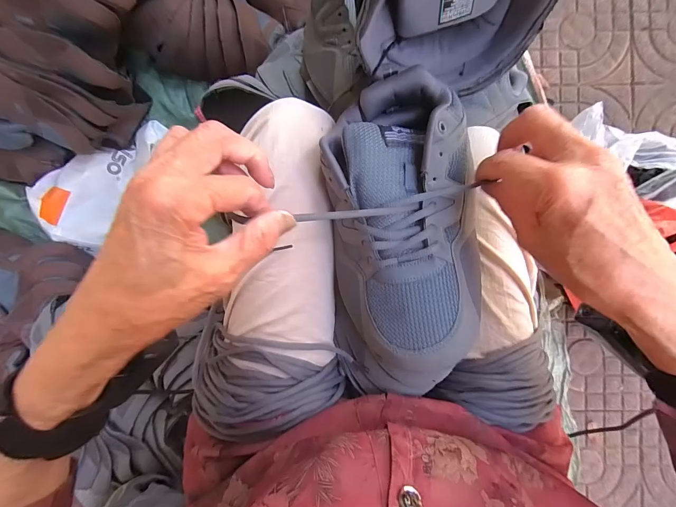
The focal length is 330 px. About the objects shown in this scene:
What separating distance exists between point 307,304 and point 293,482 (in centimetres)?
13.9

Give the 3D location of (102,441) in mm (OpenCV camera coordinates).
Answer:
(-429, 343, 592)

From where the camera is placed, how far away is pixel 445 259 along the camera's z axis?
255mm

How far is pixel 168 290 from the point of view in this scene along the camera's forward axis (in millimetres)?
165

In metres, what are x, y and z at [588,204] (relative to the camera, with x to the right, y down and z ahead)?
(0.139, -0.027, 0.181)

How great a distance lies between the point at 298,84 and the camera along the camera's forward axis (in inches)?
16.71

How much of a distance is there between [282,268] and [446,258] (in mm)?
141

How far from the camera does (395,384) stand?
0.943 ft

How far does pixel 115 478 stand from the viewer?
0.580m

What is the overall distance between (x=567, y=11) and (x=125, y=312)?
1007 mm

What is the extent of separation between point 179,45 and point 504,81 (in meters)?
0.601

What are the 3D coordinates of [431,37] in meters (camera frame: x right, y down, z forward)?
(0.090, -0.208, 0.313)

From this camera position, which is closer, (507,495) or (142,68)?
(507,495)

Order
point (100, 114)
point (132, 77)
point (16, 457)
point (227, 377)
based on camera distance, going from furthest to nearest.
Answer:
1. point (132, 77)
2. point (100, 114)
3. point (227, 377)
4. point (16, 457)

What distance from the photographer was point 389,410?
0.284 metres

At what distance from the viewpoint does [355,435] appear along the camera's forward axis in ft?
0.756

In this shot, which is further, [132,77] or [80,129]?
[132,77]

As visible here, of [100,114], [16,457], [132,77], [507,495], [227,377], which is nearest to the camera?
[16,457]

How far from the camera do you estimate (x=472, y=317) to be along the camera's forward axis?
0.258 m

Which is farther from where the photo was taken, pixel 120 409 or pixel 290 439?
pixel 120 409

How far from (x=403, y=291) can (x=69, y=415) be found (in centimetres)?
21.8

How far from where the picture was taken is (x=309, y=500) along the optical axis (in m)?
0.192

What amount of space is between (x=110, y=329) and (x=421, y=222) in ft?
0.690
